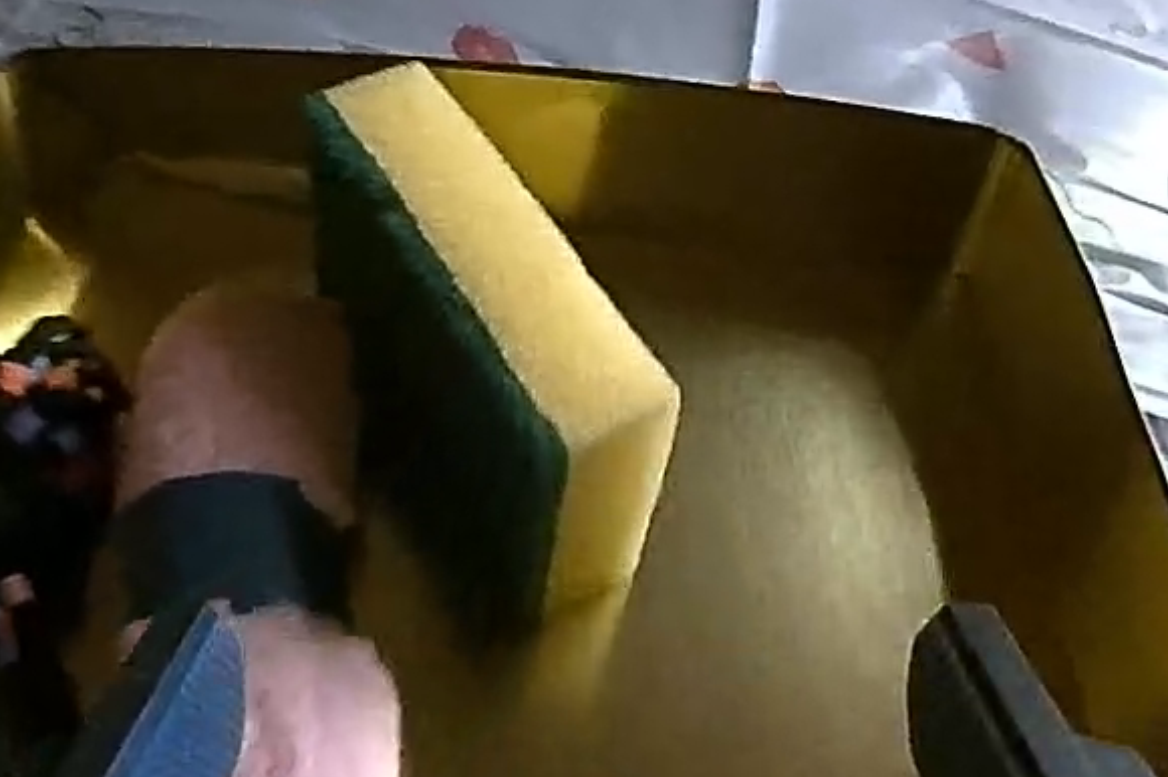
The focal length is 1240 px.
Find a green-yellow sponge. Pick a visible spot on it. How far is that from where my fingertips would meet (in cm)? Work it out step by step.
Where the fingertips would meet: at (571, 606), depth ~ 13.1 cm
Green-yellow sponge: at (516, 411), depth ~ 20.9 cm
Forward = object depth - fingertip depth = 20.9 - 13.1 = 7.8 cm
Right of the fingertips ~ -0.9 cm
Down from the fingertips ~ -1.3 cm
Total distance = sqrt(forward**2 + right**2 + down**2) = sqrt(7.8**2 + (-0.9)**2 + (-1.3)**2) = 8.0 cm
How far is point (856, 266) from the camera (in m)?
0.341
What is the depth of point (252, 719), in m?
0.196
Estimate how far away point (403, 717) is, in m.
0.240
